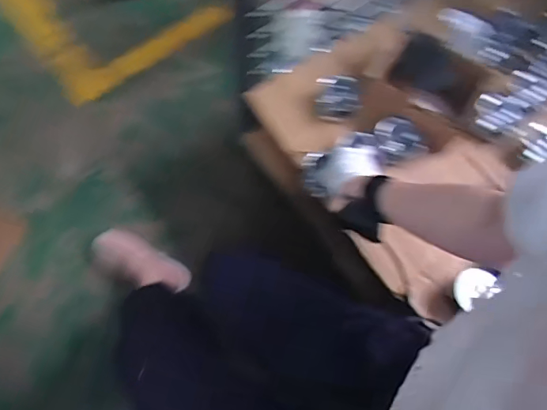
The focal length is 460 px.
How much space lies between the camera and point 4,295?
3.226ft

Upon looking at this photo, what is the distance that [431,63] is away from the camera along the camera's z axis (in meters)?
0.821

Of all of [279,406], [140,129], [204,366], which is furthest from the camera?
[140,129]

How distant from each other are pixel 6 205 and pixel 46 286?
1.084ft

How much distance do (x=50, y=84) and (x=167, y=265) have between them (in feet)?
2.137

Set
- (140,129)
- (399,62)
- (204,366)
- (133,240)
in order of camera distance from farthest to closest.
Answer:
(140,129) > (133,240) > (399,62) > (204,366)

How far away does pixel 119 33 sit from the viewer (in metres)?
1.376

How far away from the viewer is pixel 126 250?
1092 mm

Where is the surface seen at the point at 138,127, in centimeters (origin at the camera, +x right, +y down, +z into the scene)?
(-37.7, -21.7, 128.6)

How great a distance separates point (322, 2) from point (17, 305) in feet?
2.903

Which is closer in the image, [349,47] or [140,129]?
[349,47]

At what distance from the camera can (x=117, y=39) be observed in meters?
1.375

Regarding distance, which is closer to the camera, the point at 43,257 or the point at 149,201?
the point at 43,257

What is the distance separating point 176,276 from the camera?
111.2cm

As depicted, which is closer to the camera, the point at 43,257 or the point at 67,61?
the point at 43,257

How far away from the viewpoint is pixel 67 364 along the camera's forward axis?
103.9 centimetres

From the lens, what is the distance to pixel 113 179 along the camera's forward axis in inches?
49.32

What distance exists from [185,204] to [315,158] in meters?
0.639

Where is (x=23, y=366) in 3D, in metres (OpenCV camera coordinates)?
(-0.541, 0.350, 1.001)

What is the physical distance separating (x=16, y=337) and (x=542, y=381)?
1.046 m

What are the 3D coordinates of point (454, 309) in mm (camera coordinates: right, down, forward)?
(285, 164, 744)

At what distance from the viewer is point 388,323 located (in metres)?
0.591

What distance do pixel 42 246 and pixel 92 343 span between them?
0.251 metres
